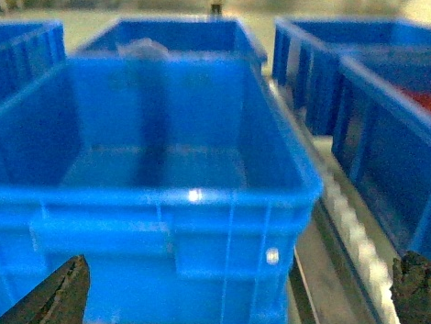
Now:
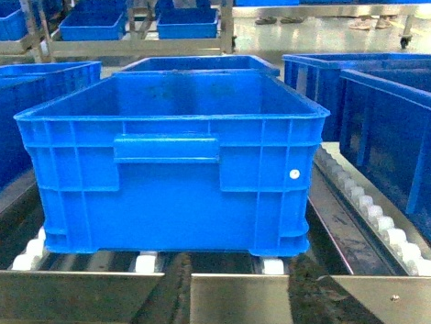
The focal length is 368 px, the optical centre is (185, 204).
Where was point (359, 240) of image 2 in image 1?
[348, 319]
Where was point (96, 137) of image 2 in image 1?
[9, 215]
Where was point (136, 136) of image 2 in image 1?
[60, 219]
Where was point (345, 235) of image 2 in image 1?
[331, 310]
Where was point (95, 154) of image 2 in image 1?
[11, 234]
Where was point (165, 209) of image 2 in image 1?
[109, 292]
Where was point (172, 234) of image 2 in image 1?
[120, 315]
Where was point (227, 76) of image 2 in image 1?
[204, 67]
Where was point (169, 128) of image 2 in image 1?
[105, 209]
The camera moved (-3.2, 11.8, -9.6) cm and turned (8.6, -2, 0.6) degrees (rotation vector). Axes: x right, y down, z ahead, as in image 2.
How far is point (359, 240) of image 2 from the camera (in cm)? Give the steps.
Same point in image 1: (348, 319)
Lens distortion: small
With the camera's turn undone = (348, 319) rotated by (-8.6, 2, -0.6) degrees = (376, 384)
Disparity in y = 384 - 240 = 144 px
Pixels from centre = 384 - 204 = 180 px
Depth = (focal length * move down - pixels from centre * move ahead) / disparity = (368 * 11.8 - 180 * (-9.6)) / 144 = (4342.4 - (-1728)) / 144 = 6070.4 / 144 = 42.2 cm
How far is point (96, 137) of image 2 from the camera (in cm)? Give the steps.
Same point in image 1: (9, 215)
Lens distortion: small
With the camera's turn undone = (9, 215) rotated by (-8.6, 2, -0.6) degrees = (22, 272)
Disparity in y = 272 - 137 = 135 px
Pixels from centre = 272 - 204 = 68 px
Depth = (focal length * move down - pixels from centre * move ahead) / disparity = (368 * 11.8 - 68 * (-9.6)) / 135 = (4342.4 - (-652.8)) / 135 = 4995.2 / 135 = 37.0 cm
